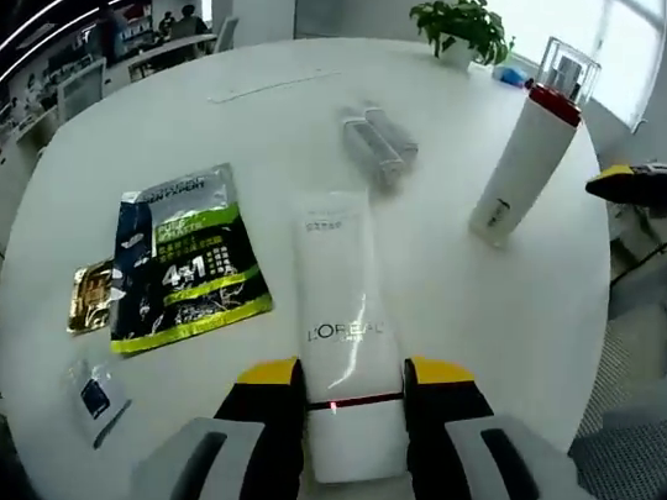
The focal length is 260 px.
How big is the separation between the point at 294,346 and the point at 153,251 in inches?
5.00

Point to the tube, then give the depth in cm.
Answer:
(340, 315), 11.8 cm

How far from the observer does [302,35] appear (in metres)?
2.81

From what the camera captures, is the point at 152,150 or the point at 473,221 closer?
the point at 473,221

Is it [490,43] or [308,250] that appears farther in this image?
[490,43]

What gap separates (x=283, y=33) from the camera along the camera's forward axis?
2.19 meters

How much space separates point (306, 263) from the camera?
0.498ft

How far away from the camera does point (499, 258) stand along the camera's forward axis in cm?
18.3

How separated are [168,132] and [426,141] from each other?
1.138 feet

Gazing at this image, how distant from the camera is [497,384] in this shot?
122mm

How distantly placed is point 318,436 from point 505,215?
0.19 m

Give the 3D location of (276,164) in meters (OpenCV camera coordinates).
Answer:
(-0.056, -0.081, 0.237)

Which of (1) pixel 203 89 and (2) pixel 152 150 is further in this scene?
(1) pixel 203 89

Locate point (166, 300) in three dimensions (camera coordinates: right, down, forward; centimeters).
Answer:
(-11.0, 3.4, 14.4)

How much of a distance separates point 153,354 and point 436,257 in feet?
0.67

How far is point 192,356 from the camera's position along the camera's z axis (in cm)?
12.8

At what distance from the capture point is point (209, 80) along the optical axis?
43.5 centimetres

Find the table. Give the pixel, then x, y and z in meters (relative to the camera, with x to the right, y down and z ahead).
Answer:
(469, 315), at (0.089, 0.044, 0.153)

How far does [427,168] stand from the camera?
0.25 m
